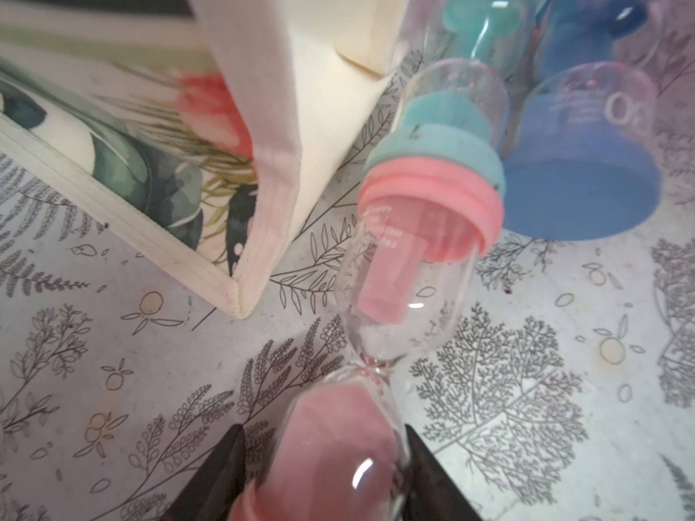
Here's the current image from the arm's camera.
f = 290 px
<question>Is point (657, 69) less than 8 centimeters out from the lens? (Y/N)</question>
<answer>N</answer>
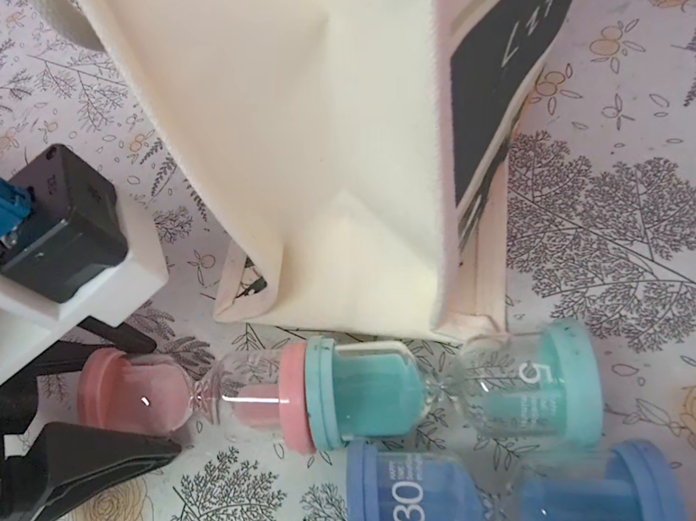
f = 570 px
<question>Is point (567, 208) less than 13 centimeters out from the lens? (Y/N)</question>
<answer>N</answer>
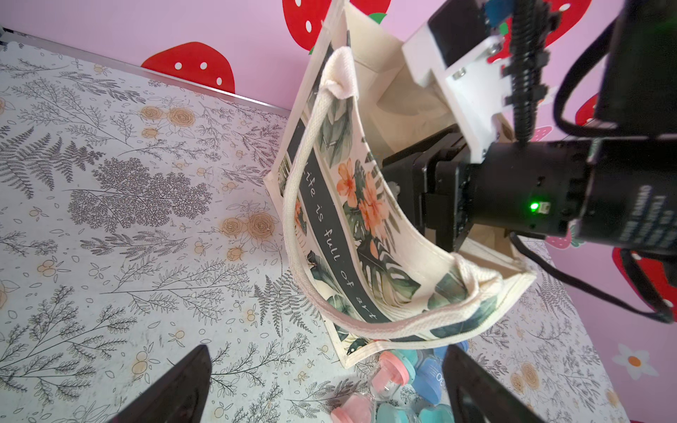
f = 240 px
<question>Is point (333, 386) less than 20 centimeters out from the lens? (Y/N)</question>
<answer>N</answer>
